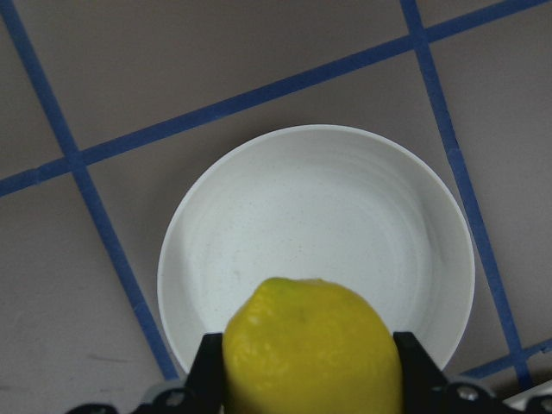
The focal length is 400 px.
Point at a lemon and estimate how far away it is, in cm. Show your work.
Pixel: (309, 349)
Endpoints: (222, 345), (395, 345)
Apparent size = 395 - 222 = 173 px
True size ~ 6.0 cm
Distance = focal length * true size / apparent size = 400 * 6.0 / 173 = 13.9 cm
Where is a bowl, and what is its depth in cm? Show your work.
Pixel: (332, 203)
Endpoints: (162, 248), (471, 245)
Apparent size = sqrt((471 - 162)**2 + (248 - 245)**2) = 309 px
True size ~ 18.7 cm
Distance = focal length * true size / apparent size = 400 * 18.7 / 309 = 24.2 cm
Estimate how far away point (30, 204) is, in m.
0.252
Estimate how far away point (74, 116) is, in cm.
24.8
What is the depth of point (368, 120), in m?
0.261
